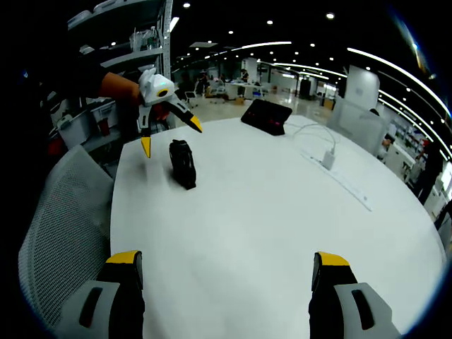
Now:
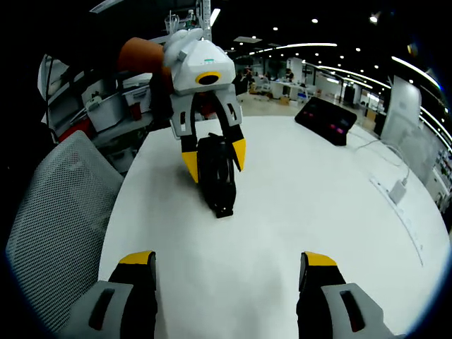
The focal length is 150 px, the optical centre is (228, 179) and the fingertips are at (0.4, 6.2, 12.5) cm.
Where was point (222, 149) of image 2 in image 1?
[186, 147]
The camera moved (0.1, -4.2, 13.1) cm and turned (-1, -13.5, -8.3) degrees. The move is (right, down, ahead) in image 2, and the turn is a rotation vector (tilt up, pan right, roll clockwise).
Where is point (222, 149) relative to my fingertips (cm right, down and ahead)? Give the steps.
In image 1: (186, 147)
Lens distortion: small
Without the rotation = (186, 147) rotated by (1, 13.5, 8.3) degrees = (227, 142)
Shift in y = 142 − 149 = -7 px, too small to triangulate
Depth by eye ≈ 18.4 cm
Right of the camera = (x − centre x) × depth / focal length = (222 − 228) × 18.4 / 150 = -0.7 cm
Down from the camera = (y − centre y) × depth / focal length = (149 − 179) × 18.4 / 150 = -3.7 cm
Offset = (right, down, depth) − fingertips = (-0.7, -3.7, 18.4) − (0.4, 6.2, 12.5) = (-1.1, -9.9, 5.9) cm
Is that point where the fingertips would close? no
